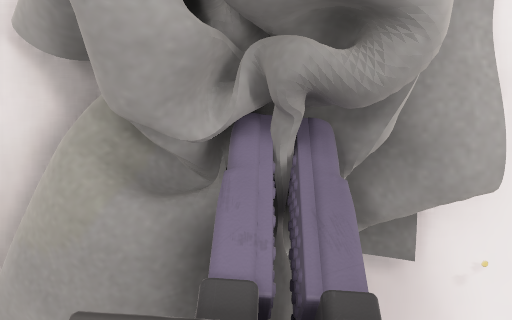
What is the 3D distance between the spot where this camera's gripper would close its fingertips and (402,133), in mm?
35

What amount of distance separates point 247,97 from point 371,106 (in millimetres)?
35

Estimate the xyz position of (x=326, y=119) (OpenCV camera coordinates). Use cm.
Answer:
(2.0, -1.1, 12.8)

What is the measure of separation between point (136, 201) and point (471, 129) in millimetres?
93

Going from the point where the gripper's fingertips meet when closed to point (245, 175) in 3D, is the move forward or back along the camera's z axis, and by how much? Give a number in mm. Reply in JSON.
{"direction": "back", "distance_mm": 25}

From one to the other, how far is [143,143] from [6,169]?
2.10 inches

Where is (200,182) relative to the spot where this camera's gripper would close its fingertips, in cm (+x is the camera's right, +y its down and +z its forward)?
(-2.4, 1.3, 1.0)

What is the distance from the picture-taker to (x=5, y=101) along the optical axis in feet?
0.471

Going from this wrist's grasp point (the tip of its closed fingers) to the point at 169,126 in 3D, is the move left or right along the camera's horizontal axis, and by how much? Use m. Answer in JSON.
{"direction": "left", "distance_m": 0.027}

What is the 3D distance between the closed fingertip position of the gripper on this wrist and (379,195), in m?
0.035

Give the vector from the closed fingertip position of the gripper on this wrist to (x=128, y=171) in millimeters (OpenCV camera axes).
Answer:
(-44, 10, 2)

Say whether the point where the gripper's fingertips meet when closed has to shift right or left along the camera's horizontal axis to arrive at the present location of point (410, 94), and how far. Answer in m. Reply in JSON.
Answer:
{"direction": "right", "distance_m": 0.036}

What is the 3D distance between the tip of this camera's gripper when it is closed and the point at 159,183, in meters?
0.039

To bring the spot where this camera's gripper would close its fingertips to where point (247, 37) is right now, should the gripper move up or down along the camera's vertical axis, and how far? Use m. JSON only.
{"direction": "up", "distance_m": 0.024}

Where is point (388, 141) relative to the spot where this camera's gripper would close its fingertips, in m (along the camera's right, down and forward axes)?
(0.032, 0.001, 0.004)

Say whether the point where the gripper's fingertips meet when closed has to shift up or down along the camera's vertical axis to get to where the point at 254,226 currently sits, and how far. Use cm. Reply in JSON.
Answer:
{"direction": "down", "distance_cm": 2.0}

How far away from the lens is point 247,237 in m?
0.092

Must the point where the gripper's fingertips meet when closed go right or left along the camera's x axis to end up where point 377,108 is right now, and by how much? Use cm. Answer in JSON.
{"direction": "right", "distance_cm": 2.5}

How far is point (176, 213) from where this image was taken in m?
0.124

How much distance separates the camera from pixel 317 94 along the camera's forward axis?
112 mm
